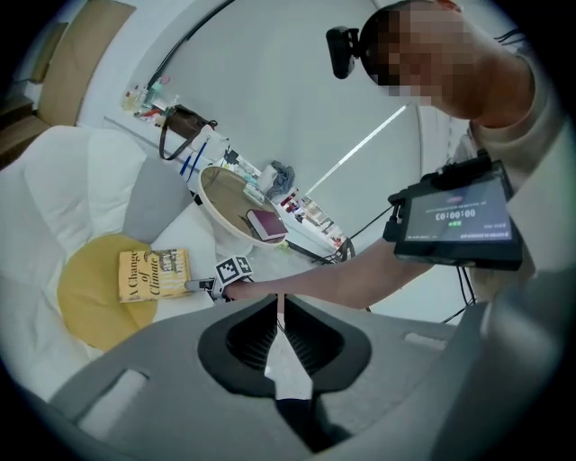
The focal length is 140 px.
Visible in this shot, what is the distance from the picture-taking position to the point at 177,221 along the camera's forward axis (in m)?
0.47

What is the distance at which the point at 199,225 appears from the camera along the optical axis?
20.55 inches

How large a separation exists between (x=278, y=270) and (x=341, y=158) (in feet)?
4.36

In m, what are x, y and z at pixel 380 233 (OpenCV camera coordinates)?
(1.783, 0.089, 2.289)

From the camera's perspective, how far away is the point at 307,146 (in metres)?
1.11

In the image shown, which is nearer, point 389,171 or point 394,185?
point 389,171

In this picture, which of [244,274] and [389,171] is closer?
[244,274]

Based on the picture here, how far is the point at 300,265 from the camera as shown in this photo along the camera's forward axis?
171.8cm

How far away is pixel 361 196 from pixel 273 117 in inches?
59.80

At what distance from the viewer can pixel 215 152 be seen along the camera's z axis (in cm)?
80.1

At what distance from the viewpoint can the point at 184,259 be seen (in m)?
0.41

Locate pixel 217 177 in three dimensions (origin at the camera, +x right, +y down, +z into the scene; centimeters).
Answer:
(-39.4, -29.2, 69.9)

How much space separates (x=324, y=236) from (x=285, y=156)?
129.3 cm

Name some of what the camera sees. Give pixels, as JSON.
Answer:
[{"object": "book", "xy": [153, 273]}]

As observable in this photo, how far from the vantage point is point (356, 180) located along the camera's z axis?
1538 millimetres

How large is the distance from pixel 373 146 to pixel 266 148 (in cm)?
118.5

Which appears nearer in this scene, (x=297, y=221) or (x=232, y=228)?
(x=232, y=228)

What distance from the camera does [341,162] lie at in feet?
4.30
